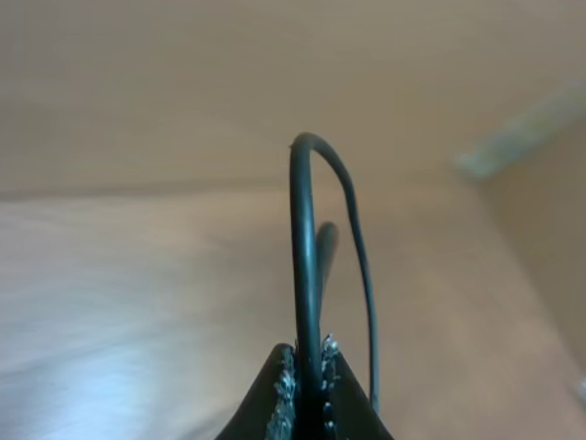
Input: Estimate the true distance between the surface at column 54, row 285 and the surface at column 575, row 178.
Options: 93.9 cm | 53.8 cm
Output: 93.9 cm
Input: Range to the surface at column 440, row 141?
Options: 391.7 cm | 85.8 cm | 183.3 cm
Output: 85.8 cm
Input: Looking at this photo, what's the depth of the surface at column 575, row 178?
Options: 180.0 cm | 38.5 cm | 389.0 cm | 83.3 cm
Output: 83.3 cm
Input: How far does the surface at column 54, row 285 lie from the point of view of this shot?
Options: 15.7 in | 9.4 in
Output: 15.7 in
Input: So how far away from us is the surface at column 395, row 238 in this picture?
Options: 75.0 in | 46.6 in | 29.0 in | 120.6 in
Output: 29.0 in
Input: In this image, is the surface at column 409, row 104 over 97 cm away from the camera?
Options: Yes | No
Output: No
